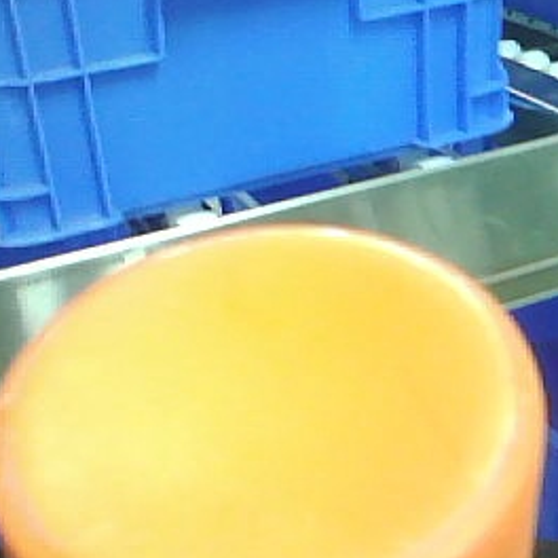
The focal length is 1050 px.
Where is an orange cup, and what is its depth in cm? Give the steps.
Pixel: (265, 453)
Edge pixels: (5, 546), (531, 546)
Size in the image = 531 - 5 = 526 px
True size ≈ 4.1 cm
Depth = focal length * true size / size in the image = 1050 * 4.1 / 526 = 8.2 cm
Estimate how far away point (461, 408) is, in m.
0.082
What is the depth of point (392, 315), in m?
0.090
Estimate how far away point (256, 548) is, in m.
0.075
